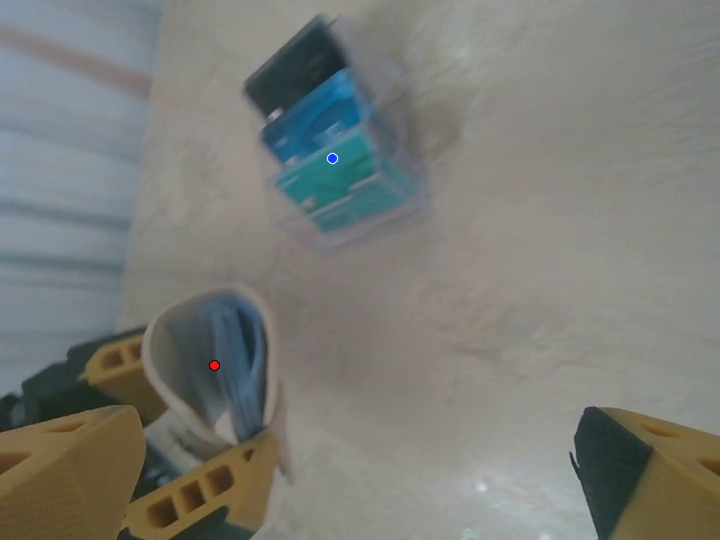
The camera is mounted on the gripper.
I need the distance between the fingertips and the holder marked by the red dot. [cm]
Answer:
14.2 cm.
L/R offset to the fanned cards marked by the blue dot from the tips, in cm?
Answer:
Left 1.9 cm.
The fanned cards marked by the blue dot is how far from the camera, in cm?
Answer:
27.8 cm.
